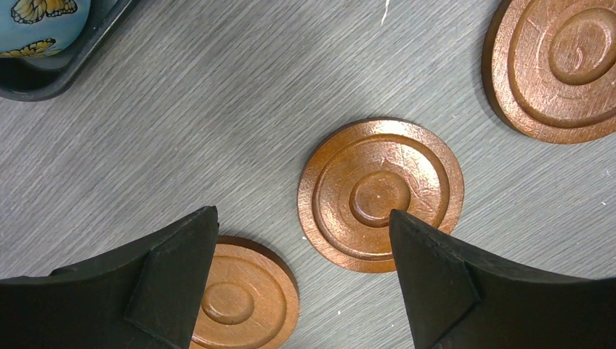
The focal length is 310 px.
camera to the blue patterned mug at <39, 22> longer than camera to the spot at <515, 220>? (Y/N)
N
